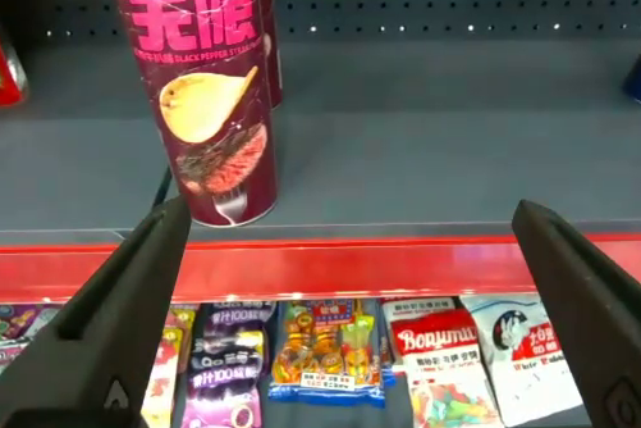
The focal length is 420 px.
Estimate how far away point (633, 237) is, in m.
0.263
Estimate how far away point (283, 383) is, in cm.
58.0
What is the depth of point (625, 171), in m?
0.306
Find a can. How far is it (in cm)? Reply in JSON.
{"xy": [193, 32], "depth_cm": 18.7}
